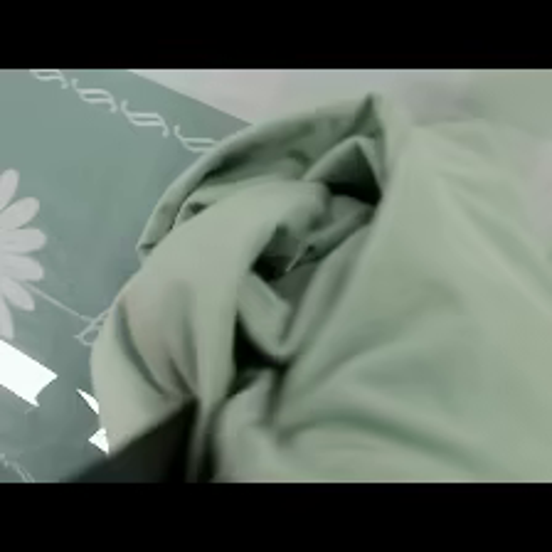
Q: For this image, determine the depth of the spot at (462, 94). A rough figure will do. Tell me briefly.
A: Around 24 centimetres.
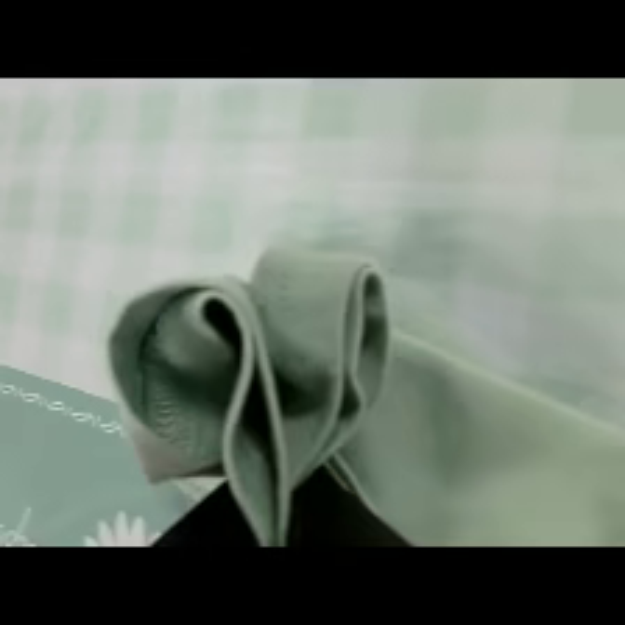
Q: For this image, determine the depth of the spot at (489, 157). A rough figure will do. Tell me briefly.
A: Around 33 centimetres.
